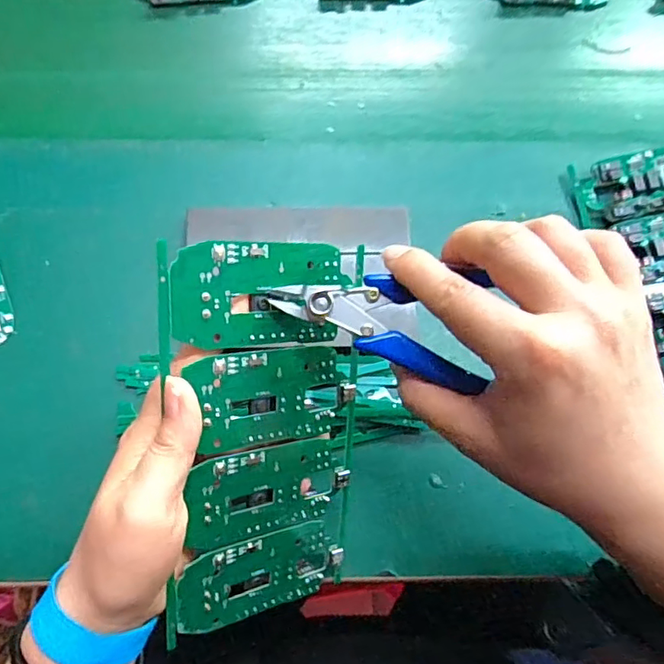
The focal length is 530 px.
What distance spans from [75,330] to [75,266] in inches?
1.75

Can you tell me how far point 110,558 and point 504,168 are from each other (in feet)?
1.194

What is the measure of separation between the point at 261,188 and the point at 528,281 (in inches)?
8.86

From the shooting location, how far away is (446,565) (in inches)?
12.51

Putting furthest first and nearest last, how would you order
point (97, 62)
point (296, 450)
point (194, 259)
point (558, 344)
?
point (97, 62), point (296, 450), point (194, 259), point (558, 344)

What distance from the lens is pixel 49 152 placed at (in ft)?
1.225

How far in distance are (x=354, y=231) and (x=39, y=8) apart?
1.007ft

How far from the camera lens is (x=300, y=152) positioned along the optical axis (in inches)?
15.49

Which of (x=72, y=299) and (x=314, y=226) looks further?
(x=314, y=226)

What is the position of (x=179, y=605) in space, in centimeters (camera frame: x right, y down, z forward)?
(-7.2, 13.0, 23.3)

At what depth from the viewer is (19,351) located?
322 millimetres

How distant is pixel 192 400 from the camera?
20.9cm

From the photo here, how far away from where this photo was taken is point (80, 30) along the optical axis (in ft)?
1.379

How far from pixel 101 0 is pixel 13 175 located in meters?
0.171

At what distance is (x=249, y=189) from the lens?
14.97 inches

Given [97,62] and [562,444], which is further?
[97,62]

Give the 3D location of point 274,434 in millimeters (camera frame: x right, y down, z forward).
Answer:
(-29, 50, 255)

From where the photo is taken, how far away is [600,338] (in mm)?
201

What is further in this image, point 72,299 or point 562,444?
point 72,299

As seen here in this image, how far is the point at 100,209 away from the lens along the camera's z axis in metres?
0.358

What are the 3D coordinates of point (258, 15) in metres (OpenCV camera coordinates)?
(-0.061, -0.244, 0.445)

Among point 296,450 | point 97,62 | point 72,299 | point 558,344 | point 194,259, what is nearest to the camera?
point 558,344
